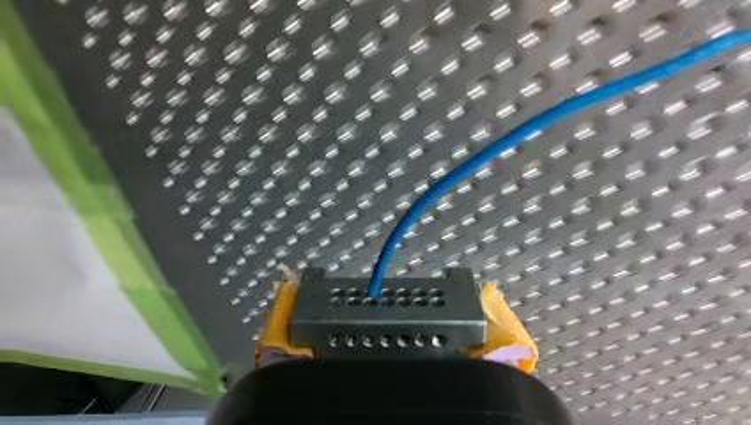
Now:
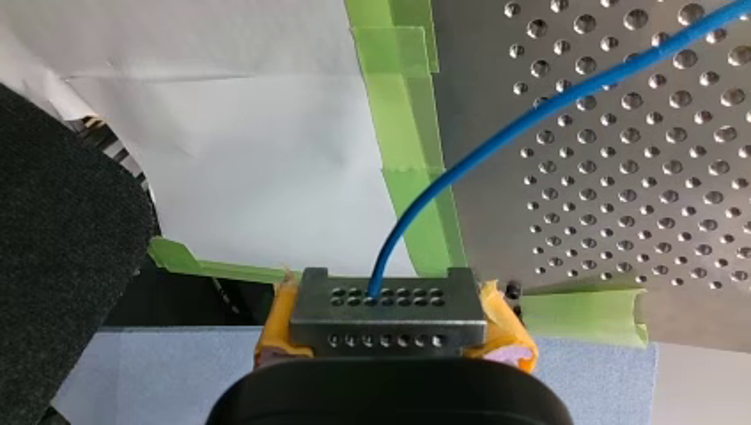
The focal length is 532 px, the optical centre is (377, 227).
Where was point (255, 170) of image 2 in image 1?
[18, 275]
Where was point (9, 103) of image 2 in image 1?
out of view
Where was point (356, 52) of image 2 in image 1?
[65, 196]
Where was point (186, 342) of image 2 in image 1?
out of view
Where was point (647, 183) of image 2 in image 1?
hidden
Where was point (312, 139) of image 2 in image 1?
[55, 256]
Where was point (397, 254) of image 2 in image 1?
[158, 352]
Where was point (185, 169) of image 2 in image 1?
out of view
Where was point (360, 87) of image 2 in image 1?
[78, 222]
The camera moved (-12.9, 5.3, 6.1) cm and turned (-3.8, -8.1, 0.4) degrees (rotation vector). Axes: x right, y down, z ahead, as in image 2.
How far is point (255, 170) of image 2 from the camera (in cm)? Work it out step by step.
Same point in image 1: (18, 275)
Lens distortion: small
Corrected for the turn = (18, 275) rotated by (3.8, 8.1, -0.4) degrees = (120, 239)
Disparity in x = 120 - 255 = -135 px
Pixels from centre = 120 - 377 = -257 px
Depth = (focal length * move right - pixels from centre * move ahead) / disparity = (532 * (-12.9) - (-257) * 6.1) / (-135) = (-6862.8 - (-1567.7)) / (-135) = -5295.1 / (-135) = 39.2 cm
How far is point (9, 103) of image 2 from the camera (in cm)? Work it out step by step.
Same point in image 1: out of view, so can't triangulate
Depth by eye: about 43.5 cm
